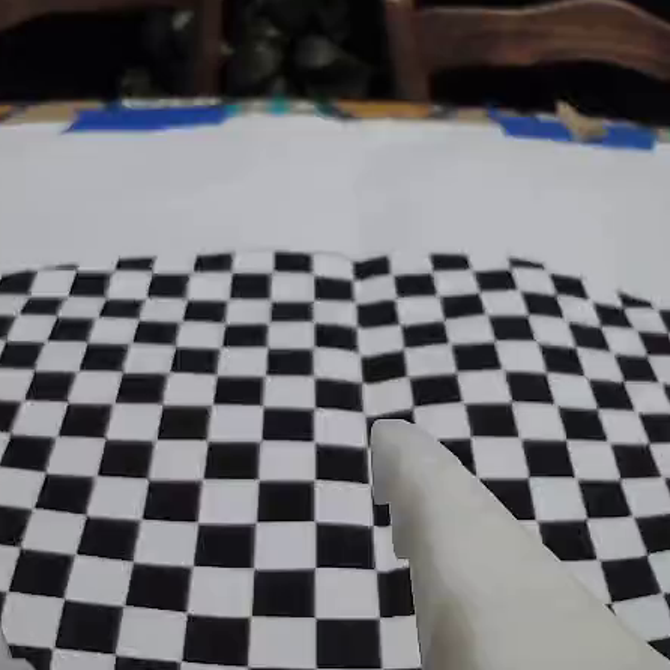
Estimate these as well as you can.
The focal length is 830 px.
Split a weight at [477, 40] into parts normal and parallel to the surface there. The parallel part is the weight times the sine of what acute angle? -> About 84 deg
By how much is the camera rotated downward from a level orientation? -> About 36 deg
